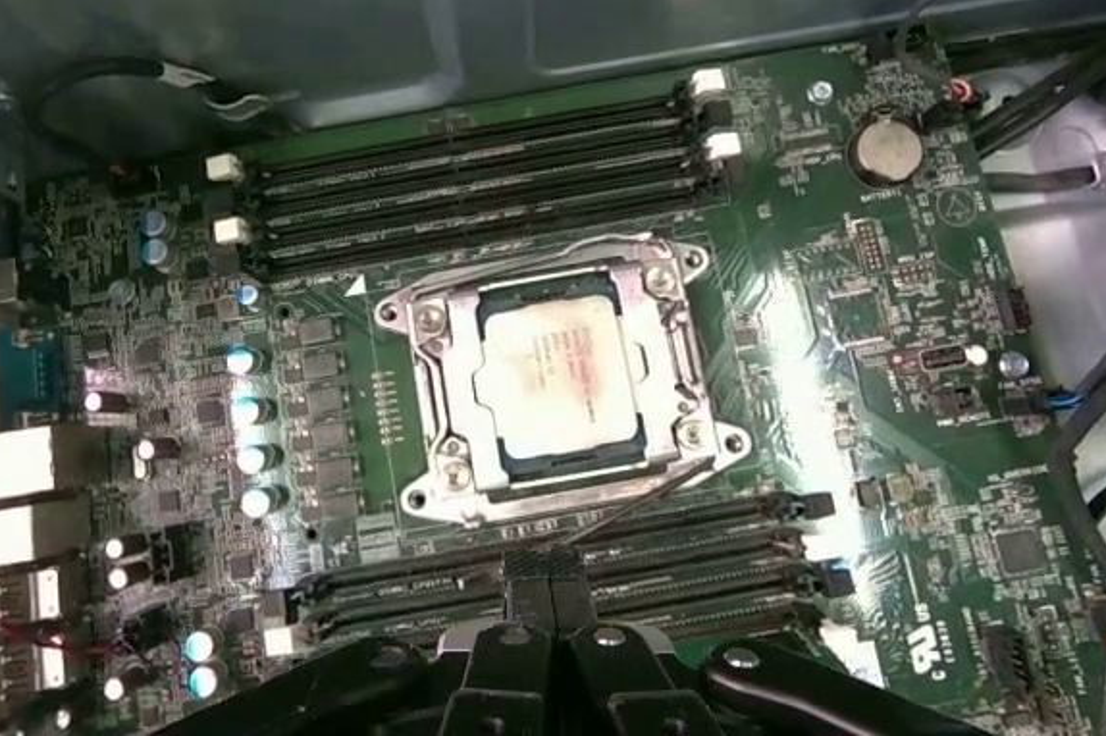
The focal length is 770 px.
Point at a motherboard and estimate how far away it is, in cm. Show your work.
Location: (370, 359)
Edge pixels: (2, 391), (1045, 389)
Span in pixels = √((1045 - 2)² + (391 - 389)²) = 1043 px
Actual span ≈ 30.8 cm
Depth = focal length · actual span / span in pixels = 770 · 30.8 / 1043 = 22.7 cm
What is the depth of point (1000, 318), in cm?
23.0
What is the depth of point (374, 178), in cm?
23.9
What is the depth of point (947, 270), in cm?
23.3
